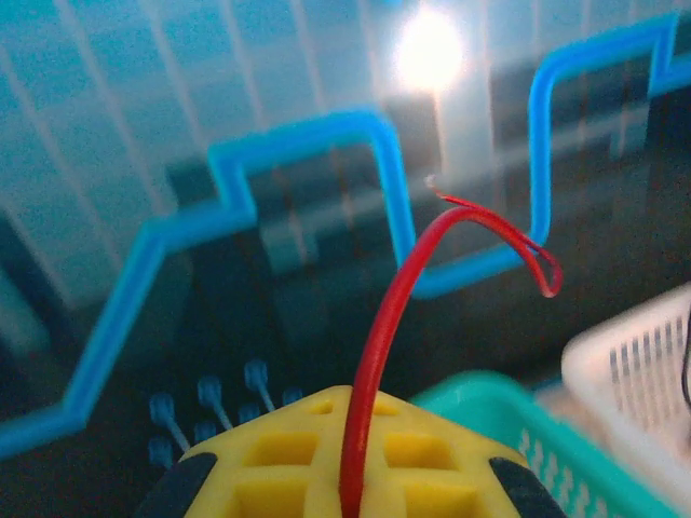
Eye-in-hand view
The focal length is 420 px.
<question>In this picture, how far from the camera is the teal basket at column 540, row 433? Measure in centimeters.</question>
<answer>25.5 cm</answer>
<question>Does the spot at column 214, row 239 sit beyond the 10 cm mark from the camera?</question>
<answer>yes</answer>
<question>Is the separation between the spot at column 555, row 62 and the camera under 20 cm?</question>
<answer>no</answer>
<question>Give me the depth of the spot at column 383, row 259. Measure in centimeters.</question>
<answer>31.0 cm</answer>
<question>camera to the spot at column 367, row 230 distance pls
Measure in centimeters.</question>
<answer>29.7 cm</answer>
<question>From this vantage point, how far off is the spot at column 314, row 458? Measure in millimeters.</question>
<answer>64 mm</answer>
